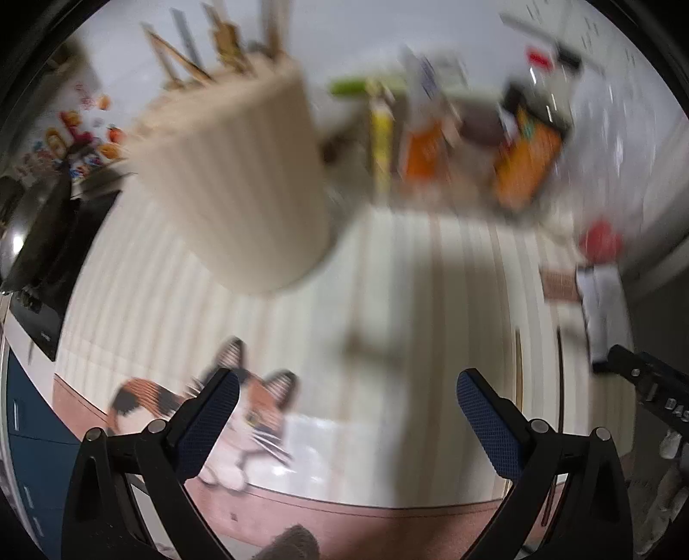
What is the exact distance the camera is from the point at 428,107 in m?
0.215

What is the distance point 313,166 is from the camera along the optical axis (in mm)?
195

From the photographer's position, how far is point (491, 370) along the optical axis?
0.236m

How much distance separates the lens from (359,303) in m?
0.273

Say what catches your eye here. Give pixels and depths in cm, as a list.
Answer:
- ribbed cream holder (233, 181): 13.9 cm

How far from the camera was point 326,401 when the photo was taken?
0.235 metres

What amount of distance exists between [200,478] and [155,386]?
0.396ft

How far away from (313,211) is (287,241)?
0.035 meters

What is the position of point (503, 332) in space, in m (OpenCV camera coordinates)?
(0.172, 0.043, 0.251)

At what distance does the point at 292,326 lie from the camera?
0.874 feet

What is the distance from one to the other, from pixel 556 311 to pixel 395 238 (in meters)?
0.228

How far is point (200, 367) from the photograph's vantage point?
252 millimetres

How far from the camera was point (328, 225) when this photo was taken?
0.896 feet

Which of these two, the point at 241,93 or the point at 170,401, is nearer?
the point at 241,93

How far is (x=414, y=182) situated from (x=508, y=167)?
118 mm

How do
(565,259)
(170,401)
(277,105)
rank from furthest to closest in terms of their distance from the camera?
1. (565,259)
2. (170,401)
3. (277,105)

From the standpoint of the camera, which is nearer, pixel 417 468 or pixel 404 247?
pixel 417 468

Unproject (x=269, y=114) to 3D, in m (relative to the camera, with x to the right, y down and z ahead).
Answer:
(-0.044, -0.103, 0.122)
